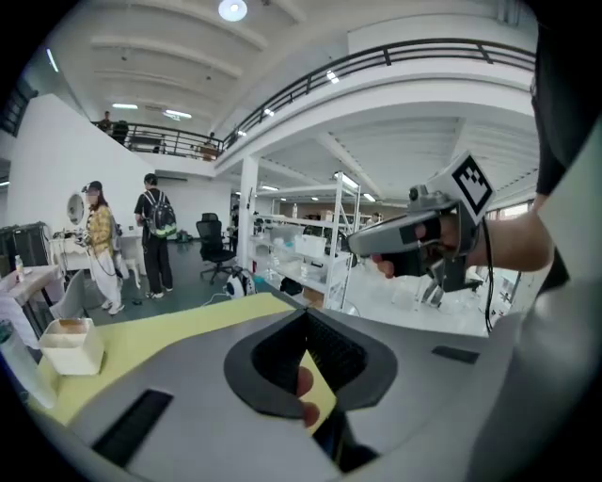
Tell me which of point (245,232) and point (185,220) sits nearer to the lens.
Point (245,232)
So how far away from us is point (328,224) in this picture?
1.60m
Is point (416,153) or is point (194,207) the farther one from the camera?
Point (194,207)
Which is at a greater distance from the camera, point (304,205) or point (245,185)?
Point (304,205)
Using depth, how far is point (304,205) from point (194,207)?
4.57m
